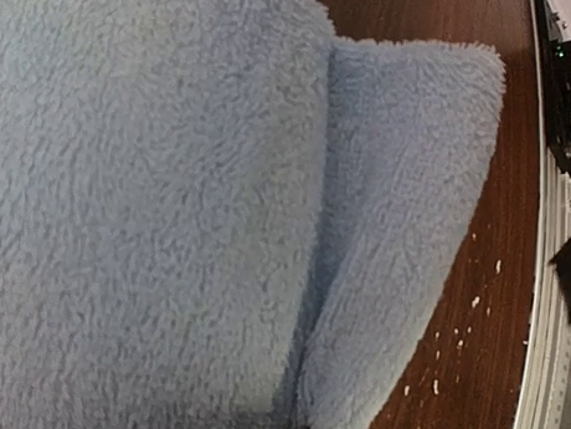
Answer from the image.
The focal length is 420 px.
[INFO] point (242, 73) depth (from camera): 87 millimetres
[INFO] depth at point (39, 322): 55 millimetres
[INFO] straight-line distance point (201, 193) to the pale blue towel at pixel (101, 209): 20 millimetres
